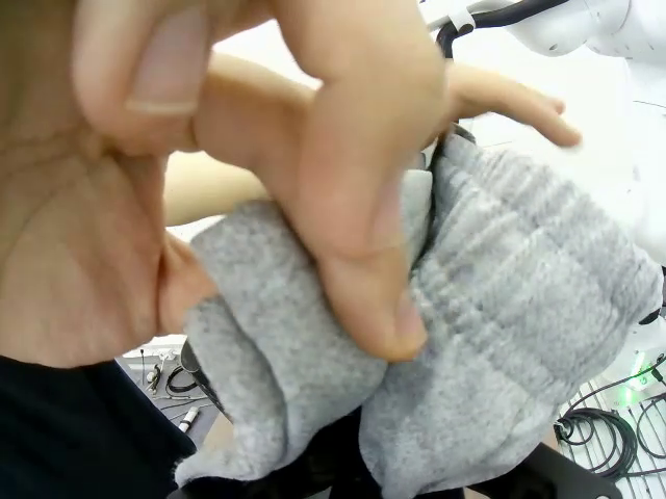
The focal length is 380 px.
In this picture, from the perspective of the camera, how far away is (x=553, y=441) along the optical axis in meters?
0.424

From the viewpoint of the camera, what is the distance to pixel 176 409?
73.00 inches

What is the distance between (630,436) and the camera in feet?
1.481

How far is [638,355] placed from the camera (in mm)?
532

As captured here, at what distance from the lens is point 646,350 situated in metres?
0.523

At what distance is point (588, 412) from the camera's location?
1.769 ft

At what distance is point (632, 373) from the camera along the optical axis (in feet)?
1.775

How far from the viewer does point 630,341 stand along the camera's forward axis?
542 millimetres
